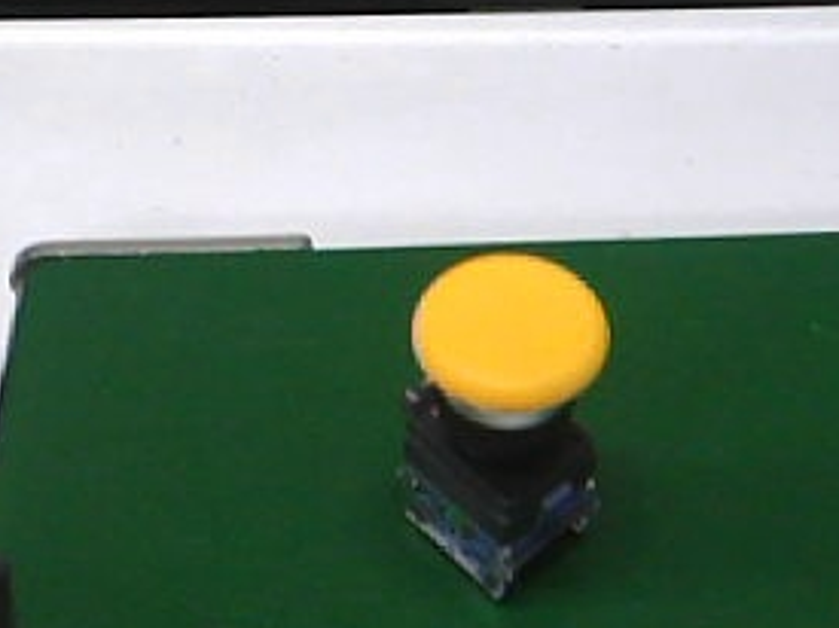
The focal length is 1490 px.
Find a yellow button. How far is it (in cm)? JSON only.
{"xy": [507, 330], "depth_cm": 28.6}
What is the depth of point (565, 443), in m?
0.316
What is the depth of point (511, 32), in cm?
56.2
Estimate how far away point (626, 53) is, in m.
0.555
